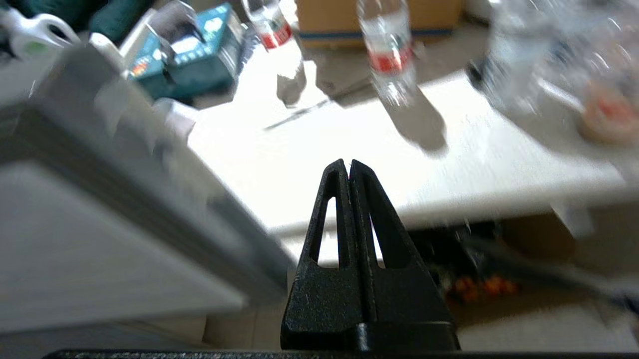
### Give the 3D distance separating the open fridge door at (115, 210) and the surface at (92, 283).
16.4 centimeters

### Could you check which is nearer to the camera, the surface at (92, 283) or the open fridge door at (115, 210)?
The open fridge door at (115, 210)

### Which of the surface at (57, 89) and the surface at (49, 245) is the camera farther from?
The surface at (49, 245)

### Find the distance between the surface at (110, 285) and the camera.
35.3 centimeters

